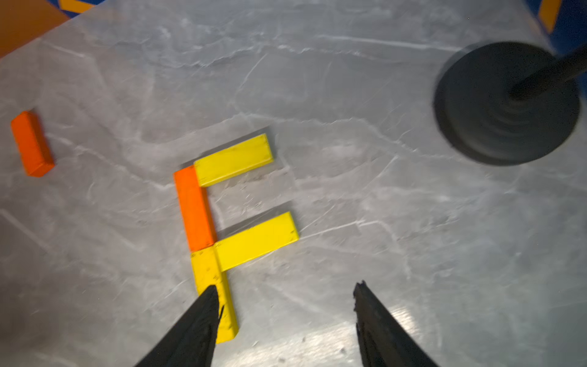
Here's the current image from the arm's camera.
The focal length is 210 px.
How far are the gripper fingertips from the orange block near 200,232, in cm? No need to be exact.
17 cm.
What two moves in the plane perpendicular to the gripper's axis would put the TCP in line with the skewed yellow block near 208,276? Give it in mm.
Left by 86 mm; down by 99 mm.
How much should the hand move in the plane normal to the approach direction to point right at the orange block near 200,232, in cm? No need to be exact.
Left by 10 cm; down by 6 cm.
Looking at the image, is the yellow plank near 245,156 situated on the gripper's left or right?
Left.
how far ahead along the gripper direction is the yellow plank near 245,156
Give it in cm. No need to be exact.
16 cm.
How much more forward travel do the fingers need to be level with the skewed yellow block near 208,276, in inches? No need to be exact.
4 in.
